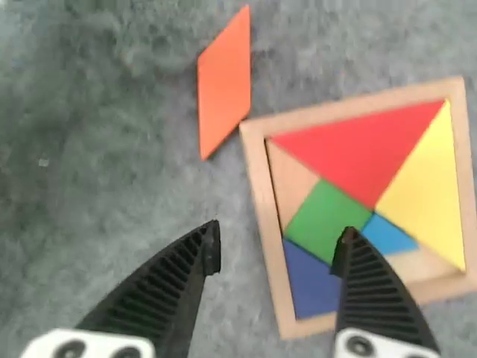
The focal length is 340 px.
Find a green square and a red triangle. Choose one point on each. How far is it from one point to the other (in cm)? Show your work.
Green square: at (326, 210), depth ≈ 18.7 cm
Red triangle: at (358, 153), depth ≈ 18.3 cm
Difference in the image plane ≈ 3.5 cm
Depth difference = 18.7 − 18.3 = 0.4 cm
Total distance = √(difference in the image plane² + depth difference²) = √(3.5² + 0.4²) = 3.5 cm
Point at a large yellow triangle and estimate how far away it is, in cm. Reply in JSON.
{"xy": [419, 201], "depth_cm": 19.1}
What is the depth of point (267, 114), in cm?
19.1
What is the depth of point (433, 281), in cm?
20.7
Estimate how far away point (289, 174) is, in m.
0.182
